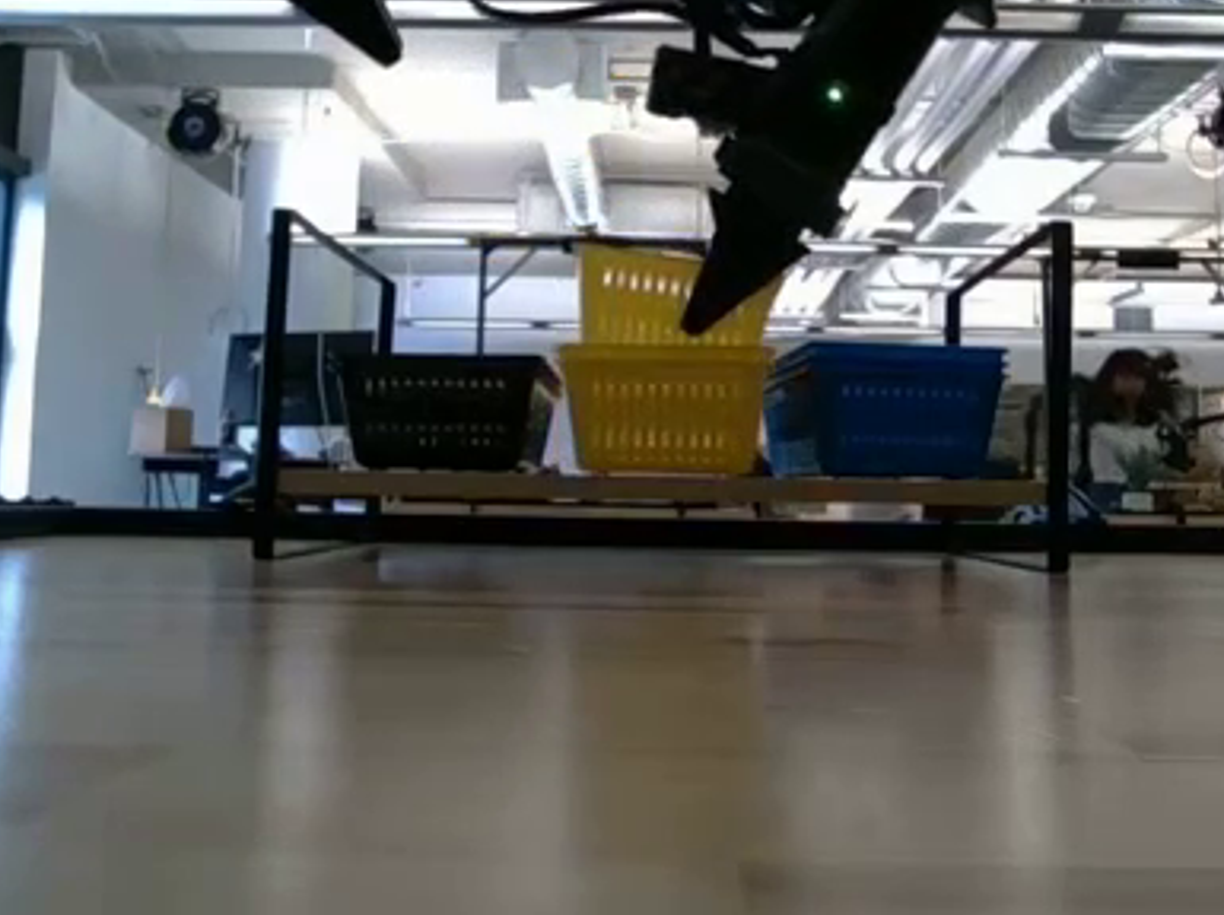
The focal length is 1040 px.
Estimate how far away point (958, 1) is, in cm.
49.2
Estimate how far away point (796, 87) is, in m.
0.499
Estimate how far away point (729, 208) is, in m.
0.501
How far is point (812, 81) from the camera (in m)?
0.495
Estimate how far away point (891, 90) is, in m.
0.501
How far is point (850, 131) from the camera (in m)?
0.501
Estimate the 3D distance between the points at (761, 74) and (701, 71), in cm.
3.5
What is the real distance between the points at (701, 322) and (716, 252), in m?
0.040
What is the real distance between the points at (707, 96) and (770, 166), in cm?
6.7
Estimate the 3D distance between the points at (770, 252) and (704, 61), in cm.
9.8
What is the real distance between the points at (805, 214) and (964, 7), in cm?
14.7
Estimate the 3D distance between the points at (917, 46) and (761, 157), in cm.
11.7
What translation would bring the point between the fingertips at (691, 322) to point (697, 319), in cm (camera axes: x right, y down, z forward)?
0.3, -0.1, -0.6
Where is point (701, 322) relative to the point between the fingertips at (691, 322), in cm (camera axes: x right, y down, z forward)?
0.5, 0.0, -0.6
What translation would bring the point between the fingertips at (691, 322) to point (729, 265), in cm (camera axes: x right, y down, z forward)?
1.9, -2.8, -2.2
